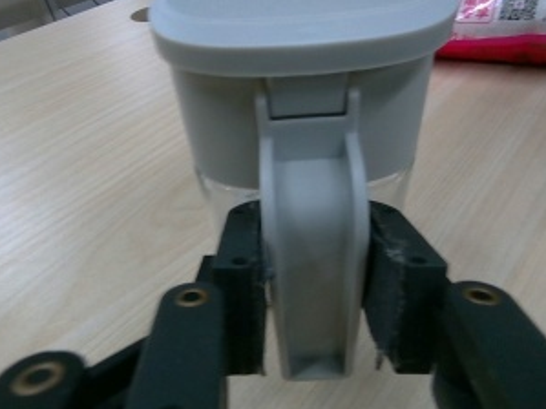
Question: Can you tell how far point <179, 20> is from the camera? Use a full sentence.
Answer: The distance between the lens and point <179, 20> is 7.8 cm.

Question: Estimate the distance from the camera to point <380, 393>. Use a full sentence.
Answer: The depth of point <380, 393> is 13.7 cm.

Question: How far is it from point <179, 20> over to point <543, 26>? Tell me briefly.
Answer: Straight-line distance, point <179, 20> to point <543, 26>: 28.3 cm.

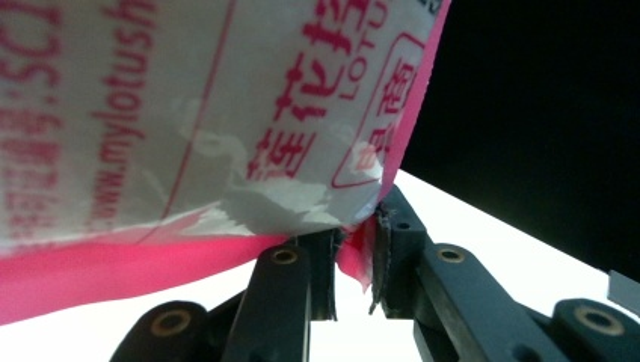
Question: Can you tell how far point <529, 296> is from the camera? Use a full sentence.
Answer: The distance between the lens and point <529, 296> is 20.8 cm.

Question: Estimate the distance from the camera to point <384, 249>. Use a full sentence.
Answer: The depth of point <384, 249> is 7.7 cm.

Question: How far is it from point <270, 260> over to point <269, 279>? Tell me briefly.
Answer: Straight-line distance, point <270, 260> to point <269, 279>: 0.7 cm.

